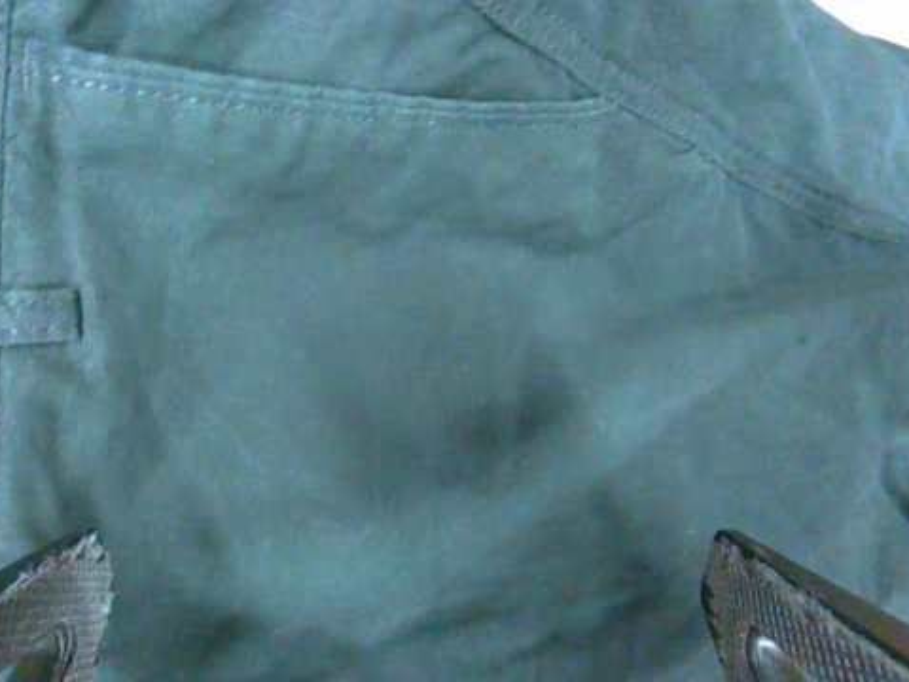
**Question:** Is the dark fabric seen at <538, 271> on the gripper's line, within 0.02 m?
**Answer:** no

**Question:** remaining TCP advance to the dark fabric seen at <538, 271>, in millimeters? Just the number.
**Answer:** 131

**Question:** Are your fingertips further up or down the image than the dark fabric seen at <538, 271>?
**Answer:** down

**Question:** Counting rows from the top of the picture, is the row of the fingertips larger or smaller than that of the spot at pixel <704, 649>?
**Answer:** smaller

